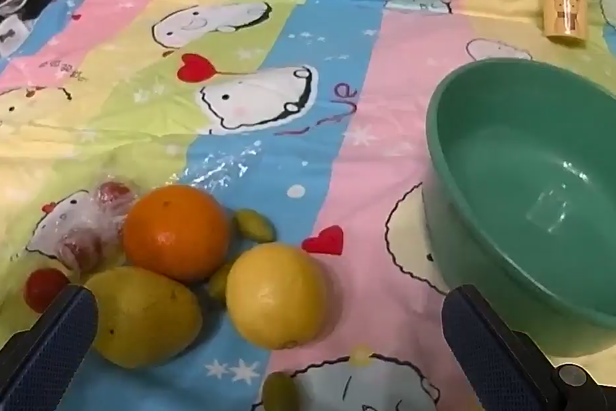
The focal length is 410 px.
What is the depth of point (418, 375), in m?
0.18
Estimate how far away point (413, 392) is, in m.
0.17
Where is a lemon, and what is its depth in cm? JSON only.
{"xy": [276, 288], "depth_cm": 19.7}
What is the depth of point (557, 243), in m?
0.23
